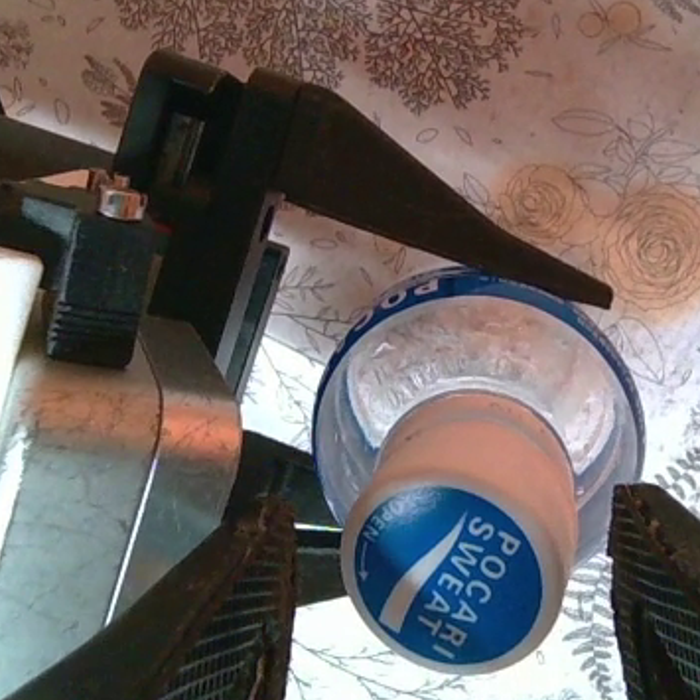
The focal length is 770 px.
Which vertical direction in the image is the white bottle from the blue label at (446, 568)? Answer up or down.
Up
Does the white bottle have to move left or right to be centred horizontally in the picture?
Left
